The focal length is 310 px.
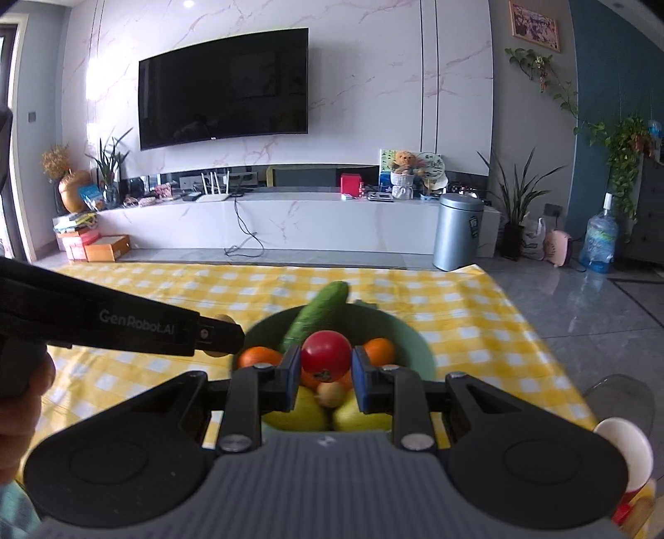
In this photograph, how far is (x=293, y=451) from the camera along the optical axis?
0.176 ft

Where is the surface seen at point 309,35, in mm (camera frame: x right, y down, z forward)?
(-111, -1526, 1495)

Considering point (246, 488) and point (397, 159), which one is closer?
point (246, 488)

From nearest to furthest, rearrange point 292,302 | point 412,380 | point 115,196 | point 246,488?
point 246,488 < point 412,380 < point 292,302 < point 115,196

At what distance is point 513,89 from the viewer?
1.530 meters

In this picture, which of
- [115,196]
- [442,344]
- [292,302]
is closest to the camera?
[442,344]

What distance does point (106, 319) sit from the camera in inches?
2.79

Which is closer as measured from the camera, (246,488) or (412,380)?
(246,488)

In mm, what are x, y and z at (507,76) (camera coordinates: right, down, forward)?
(1213, -1365, 1496)

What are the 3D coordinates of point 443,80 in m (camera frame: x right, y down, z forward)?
(0.737, -1.261, 1.571)

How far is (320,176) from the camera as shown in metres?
1.941

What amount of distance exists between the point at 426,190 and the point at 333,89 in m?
0.863

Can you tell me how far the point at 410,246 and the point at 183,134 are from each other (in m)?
1.635

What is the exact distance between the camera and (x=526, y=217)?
176.3cm

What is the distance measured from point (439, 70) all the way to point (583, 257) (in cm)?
169.1

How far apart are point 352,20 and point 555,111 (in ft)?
5.057

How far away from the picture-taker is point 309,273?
2.074 feet

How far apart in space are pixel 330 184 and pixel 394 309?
1602 millimetres

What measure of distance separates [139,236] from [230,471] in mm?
2283

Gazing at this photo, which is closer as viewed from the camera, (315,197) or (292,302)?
(292,302)

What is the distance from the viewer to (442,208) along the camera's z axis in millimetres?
1554

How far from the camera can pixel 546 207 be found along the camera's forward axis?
185.9 cm

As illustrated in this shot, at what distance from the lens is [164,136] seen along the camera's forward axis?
1.740 meters
